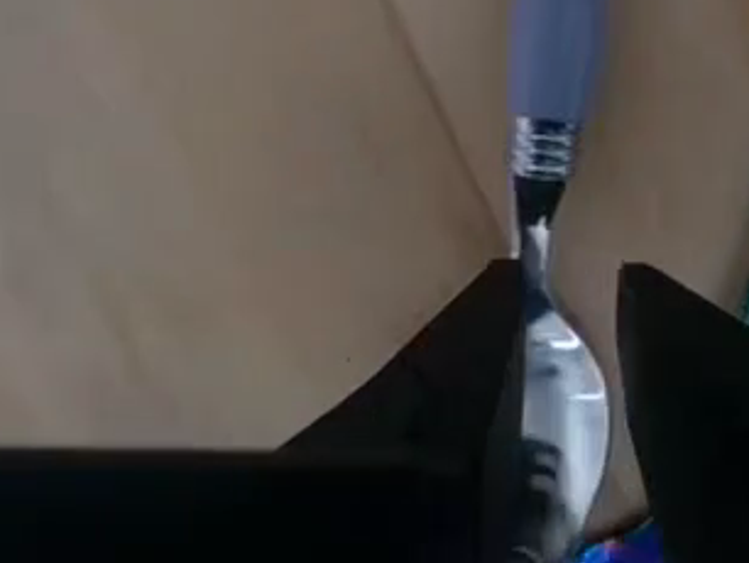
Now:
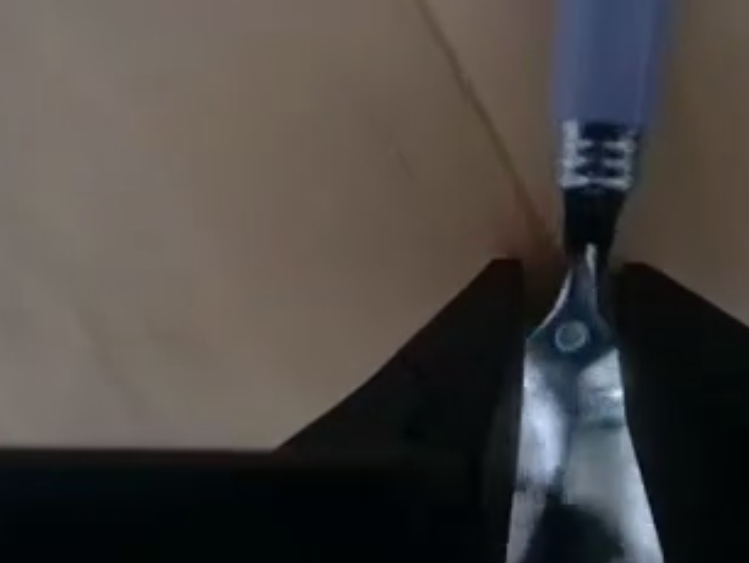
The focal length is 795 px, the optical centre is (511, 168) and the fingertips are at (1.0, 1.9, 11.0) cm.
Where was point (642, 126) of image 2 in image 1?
[579, 122]
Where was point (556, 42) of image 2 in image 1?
[504, 50]
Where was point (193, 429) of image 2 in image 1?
[194, 398]
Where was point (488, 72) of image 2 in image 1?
[445, 72]
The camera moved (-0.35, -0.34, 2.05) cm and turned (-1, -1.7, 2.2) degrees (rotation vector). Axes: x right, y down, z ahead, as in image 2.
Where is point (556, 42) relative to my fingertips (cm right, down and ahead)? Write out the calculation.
In image 1: (504, 50)
Lens distortion: small
Without the rotation = (504, 50) rotated by (1, 1.7, -2.2) degrees = (523, 36)
Shift in x = 523 − 556 = -33 px
Pixels from centre = 523 − 511 = 12 px
Depth = (focal length × move right − pixels from centre × move ahead) / shift = (795 × (-0.35) − 12 × 2.05) / (-33) = (-278.25 − 24.6) / (-33) = -302.85 / (-33) = 9.2 cm
Right of the camera = (x − centre x) × depth / focal length = (556 − 511) × 9.2 / 795 = 0.5 cm
Down from the camera = (y − centre y) × depth / focal length = (42 − 168) × 9.2 / 795 = -1.5 cm
Offset = (right, down, depth) − fingertips = (0.5, -1.5, 9.2) − (1.0, 1.9, 11.0) = (-0.5, -3.4, -1.8) cm
Between the fingers? no
